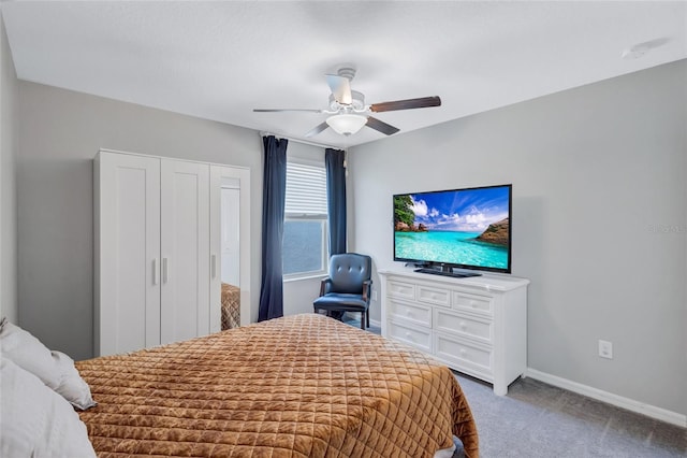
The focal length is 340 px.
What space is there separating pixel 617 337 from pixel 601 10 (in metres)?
2.27

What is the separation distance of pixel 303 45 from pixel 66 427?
216 cm

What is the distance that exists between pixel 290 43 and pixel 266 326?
1944mm

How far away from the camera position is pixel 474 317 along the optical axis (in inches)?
116

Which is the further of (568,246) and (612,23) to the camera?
(568,246)

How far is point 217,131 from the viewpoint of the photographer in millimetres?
3758

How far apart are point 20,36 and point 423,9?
2.40m

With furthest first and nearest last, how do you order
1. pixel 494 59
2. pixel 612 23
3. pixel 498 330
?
1. pixel 498 330
2. pixel 494 59
3. pixel 612 23

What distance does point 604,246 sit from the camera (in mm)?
2666

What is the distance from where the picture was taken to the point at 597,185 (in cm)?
271

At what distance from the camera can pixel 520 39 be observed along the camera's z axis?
82.1 inches

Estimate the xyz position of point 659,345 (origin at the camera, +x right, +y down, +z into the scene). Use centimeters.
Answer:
(226, 83, 243)

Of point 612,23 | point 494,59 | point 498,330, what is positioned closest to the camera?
point 612,23

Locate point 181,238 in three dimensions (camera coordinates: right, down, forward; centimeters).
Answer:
(-147, 8, 308)

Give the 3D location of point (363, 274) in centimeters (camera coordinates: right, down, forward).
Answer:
(25, 57, 422)

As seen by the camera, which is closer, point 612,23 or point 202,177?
point 612,23

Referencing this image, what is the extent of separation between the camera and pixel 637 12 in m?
1.82

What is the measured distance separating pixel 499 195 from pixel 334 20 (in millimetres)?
2065

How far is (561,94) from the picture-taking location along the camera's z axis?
288 cm

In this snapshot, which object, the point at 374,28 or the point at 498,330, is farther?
the point at 498,330

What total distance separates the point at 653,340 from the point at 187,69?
12.9 feet

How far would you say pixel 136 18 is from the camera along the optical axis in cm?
189

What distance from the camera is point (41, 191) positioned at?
2.80 metres
